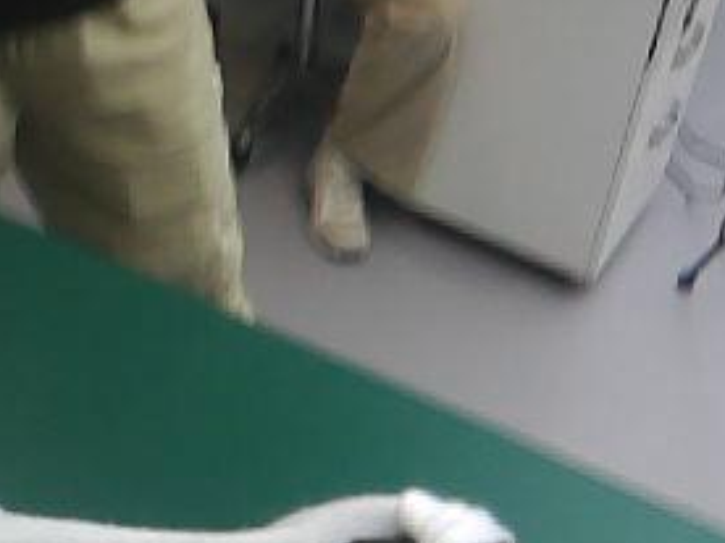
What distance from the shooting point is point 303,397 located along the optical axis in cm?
80.3

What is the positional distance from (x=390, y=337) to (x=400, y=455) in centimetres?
124.5

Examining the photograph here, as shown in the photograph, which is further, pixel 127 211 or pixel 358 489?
pixel 127 211

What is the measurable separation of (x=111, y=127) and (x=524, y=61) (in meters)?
1.048

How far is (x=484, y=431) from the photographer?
0.796m

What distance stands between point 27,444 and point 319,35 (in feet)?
6.349

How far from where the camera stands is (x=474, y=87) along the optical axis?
6.712ft

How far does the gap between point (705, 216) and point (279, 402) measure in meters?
1.730

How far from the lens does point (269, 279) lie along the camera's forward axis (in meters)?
2.101

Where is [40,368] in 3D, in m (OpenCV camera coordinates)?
(-0.195, 0.059, 0.796)

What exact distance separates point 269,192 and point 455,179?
34.6 cm

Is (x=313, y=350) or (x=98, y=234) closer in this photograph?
(x=313, y=350)

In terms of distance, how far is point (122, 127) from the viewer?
1.058 m

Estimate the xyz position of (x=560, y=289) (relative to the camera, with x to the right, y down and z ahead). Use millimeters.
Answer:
(332, 31, 2159)

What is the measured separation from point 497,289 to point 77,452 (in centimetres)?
145.0

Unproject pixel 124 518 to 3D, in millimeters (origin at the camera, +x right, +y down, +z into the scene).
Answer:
(-129, 134, 710)

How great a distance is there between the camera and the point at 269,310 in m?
2.040

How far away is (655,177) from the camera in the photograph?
2273mm

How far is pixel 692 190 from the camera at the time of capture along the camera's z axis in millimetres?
2445

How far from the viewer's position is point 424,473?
30.04 inches
